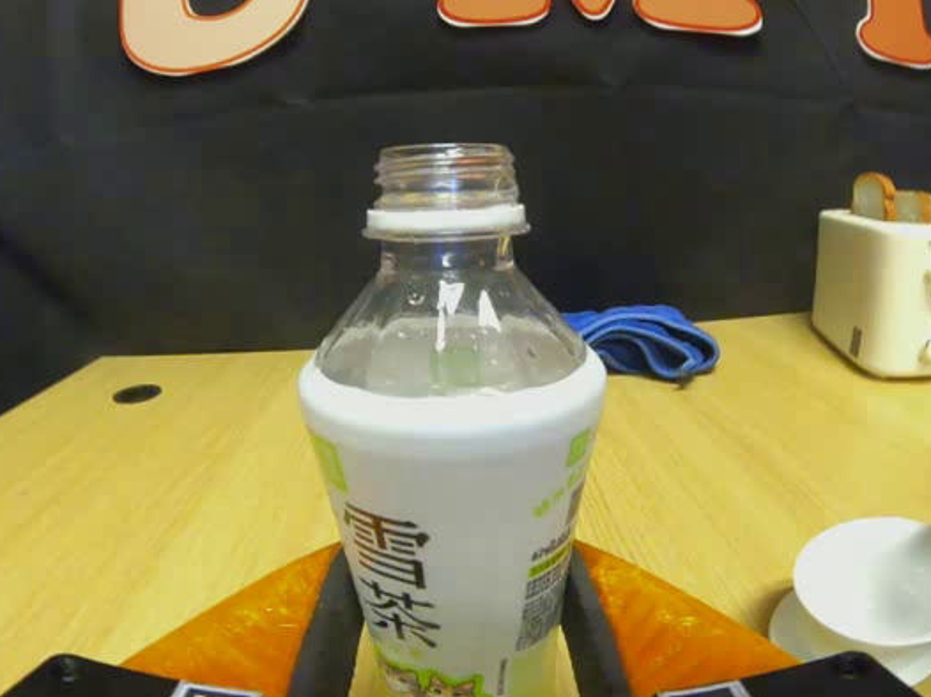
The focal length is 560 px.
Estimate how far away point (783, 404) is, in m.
0.387
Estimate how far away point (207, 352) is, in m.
0.625
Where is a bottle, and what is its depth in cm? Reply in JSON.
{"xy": [452, 379], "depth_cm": 8.3}
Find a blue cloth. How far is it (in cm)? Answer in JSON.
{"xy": [648, 344], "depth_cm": 47.2}
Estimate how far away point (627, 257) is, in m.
0.584
